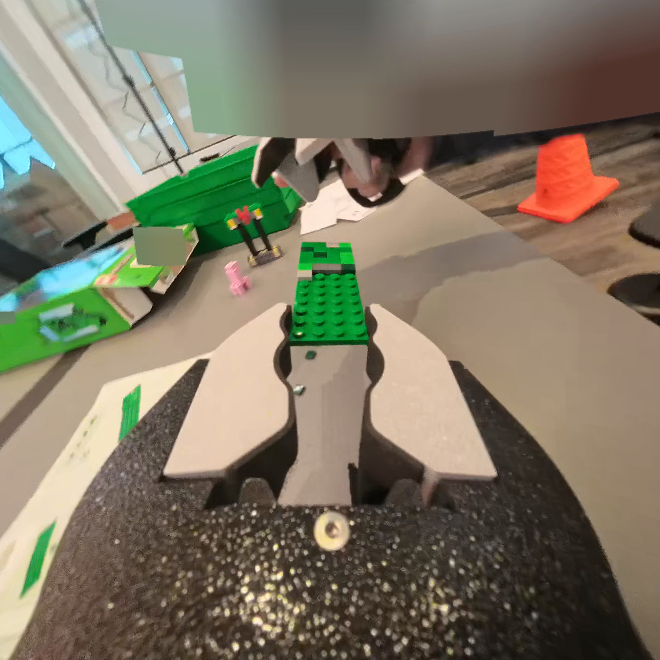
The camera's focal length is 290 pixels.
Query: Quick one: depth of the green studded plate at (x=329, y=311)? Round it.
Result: 5 inches.
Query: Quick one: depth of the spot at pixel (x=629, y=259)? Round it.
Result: 45 inches.
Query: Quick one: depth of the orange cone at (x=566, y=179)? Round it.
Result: 54 inches.
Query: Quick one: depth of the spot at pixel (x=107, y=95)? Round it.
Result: 125 inches.
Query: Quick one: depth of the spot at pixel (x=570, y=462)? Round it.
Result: 6 inches.
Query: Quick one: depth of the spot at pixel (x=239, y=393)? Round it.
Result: 3 inches.
